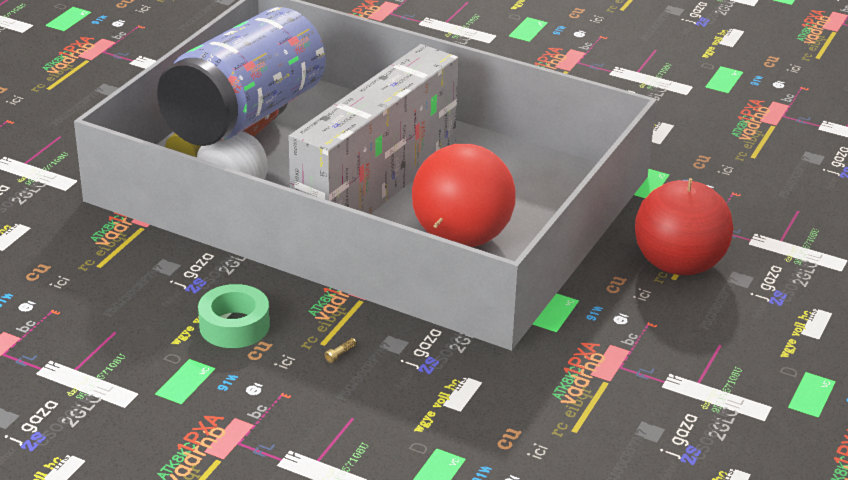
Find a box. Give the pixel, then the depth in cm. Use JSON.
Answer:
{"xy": [378, 132], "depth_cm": 129.3}

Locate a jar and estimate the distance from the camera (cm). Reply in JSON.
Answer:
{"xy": [241, 76], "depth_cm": 126.8}

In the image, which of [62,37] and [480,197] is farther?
[62,37]

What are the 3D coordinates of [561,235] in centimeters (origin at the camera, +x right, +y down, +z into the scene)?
(10.0, -0.3, 122.3)

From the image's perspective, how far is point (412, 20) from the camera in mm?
1600

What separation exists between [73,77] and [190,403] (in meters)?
0.464

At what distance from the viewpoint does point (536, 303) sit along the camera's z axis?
47.93 inches

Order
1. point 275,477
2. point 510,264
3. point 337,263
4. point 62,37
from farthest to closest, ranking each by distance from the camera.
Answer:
1. point 62,37
2. point 337,263
3. point 510,264
4. point 275,477

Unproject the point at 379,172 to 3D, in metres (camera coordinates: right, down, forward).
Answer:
(-0.035, -0.053, 1.316)

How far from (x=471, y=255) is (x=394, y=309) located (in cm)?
9.3

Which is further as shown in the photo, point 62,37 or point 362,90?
point 62,37

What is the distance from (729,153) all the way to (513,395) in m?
0.374

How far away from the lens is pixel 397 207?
133.7 centimetres

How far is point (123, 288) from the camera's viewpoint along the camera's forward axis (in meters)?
1.247

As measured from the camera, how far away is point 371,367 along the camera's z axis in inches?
46.42

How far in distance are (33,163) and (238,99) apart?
0.219 m

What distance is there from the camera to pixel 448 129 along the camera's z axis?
4.556 feet

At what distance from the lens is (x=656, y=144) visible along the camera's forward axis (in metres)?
1.428

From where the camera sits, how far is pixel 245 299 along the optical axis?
1.217 meters
